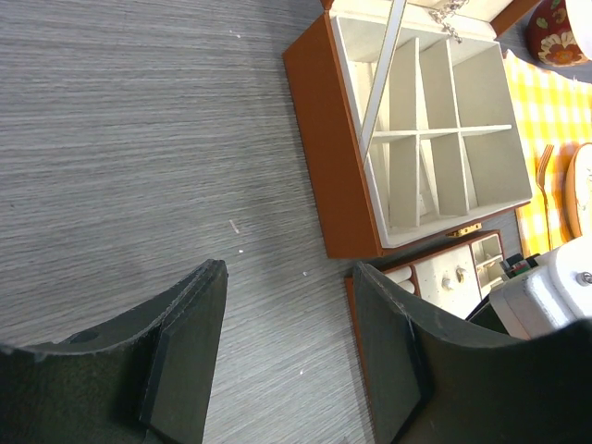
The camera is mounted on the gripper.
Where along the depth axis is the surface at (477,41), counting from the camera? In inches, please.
13.5 inches.

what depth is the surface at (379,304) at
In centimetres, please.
10.3 centimetres.

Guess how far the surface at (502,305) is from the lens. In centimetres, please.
15.0 centimetres.

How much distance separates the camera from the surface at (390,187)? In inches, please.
12.9 inches.

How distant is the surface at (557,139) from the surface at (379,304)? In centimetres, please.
60.4 centimetres.

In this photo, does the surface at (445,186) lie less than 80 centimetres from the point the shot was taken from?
Yes.

